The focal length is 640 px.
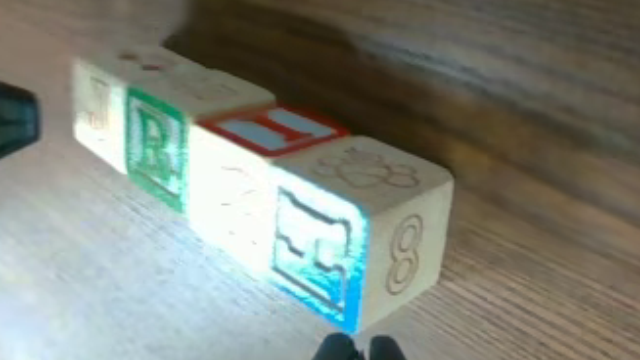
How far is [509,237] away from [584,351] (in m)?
0.028

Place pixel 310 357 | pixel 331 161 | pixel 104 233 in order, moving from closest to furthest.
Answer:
pixel 331 161 < pixel 310 357 < pixel 104 233

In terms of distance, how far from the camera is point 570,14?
0.117 m

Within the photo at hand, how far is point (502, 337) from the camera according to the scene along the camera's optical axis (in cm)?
14.7

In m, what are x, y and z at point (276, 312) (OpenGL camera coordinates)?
(-0.013, -0.042, -0.207)

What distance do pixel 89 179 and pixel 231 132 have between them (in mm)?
147

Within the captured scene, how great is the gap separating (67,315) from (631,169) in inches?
11.67

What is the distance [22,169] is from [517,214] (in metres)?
0.276

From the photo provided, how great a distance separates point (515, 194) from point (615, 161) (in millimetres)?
23

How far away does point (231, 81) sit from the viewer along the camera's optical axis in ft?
0.604

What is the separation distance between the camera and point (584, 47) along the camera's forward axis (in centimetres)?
11.6

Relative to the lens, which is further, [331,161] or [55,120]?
[55,120]

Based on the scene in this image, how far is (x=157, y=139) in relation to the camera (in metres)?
0.173

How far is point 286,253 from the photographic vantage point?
14.5 cm

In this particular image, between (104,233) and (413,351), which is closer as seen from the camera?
(413,351)

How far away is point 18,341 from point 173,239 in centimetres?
21.9

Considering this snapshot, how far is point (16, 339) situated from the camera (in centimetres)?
40.5

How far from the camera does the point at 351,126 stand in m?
0.164

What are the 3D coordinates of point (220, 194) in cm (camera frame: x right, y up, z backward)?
(-2.4, -0.3, -15.8)

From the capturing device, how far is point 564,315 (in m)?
0.134

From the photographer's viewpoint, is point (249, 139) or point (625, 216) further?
point (249, 139)

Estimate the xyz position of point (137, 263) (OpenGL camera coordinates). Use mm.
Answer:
(-74, -33, -267)

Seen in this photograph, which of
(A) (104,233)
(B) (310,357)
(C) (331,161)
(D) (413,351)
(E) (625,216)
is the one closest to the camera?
(E) (625,216)
